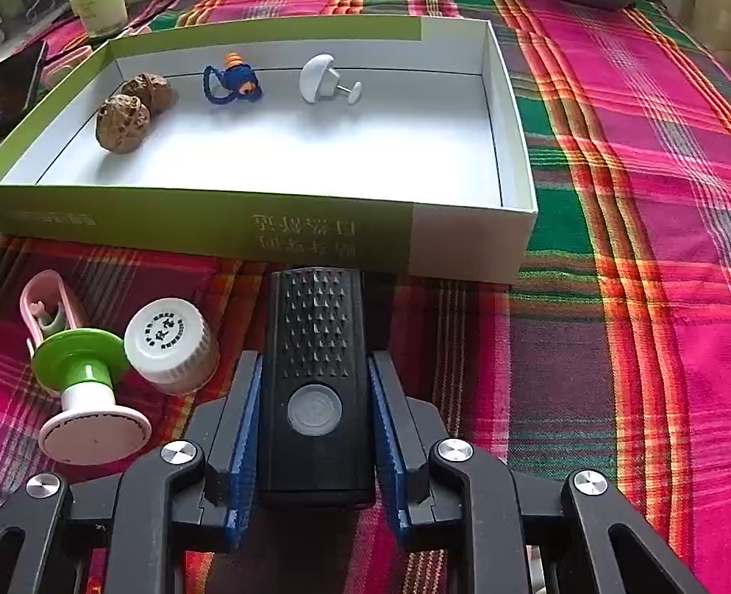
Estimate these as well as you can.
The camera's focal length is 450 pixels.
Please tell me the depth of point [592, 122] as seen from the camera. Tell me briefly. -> 8 inches, roughly.
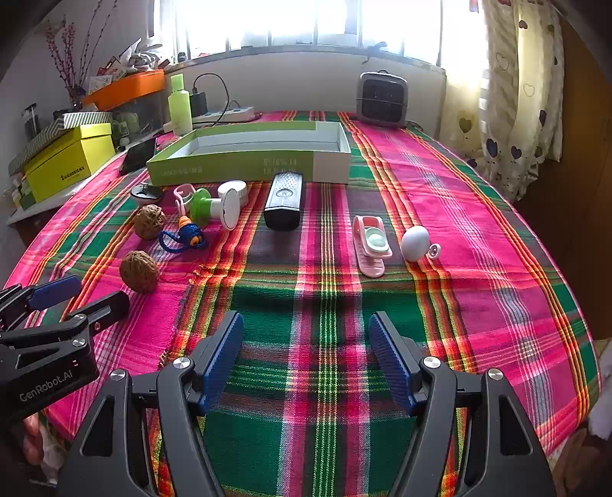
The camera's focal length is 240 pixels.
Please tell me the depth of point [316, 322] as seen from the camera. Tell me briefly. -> 5 inches, roughly.
